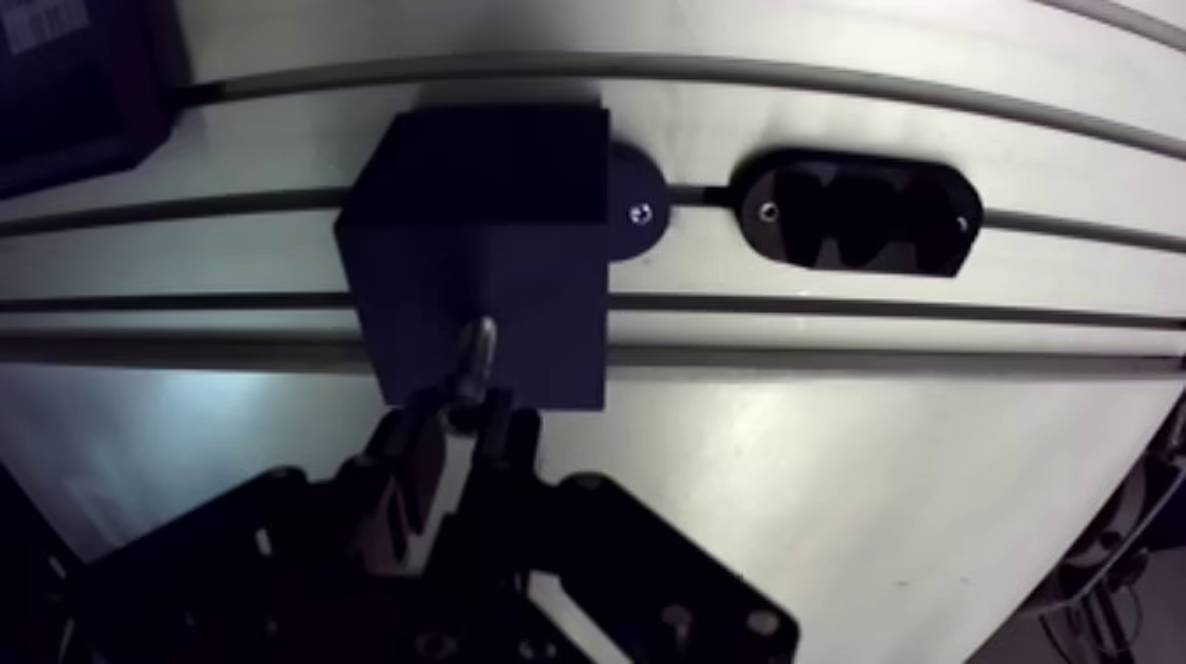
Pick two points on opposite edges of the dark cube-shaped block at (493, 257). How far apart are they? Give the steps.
Physical size: about 7.4 cm
Edges: (343, 257), (608, 257)
Apparent size = 608 - 343 = 265 px
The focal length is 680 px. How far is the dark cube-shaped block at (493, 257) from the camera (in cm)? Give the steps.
Depth = focal length * physical size / apparent size = 680 * 7.4 / 265 = 19.0 cm
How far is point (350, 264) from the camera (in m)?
0.181
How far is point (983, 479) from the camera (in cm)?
34.0
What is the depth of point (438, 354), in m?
0.204
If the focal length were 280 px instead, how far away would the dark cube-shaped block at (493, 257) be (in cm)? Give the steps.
Depth = focal length * physical size / apparent size = 280 * 7.4 / 265 = 7.8 cm
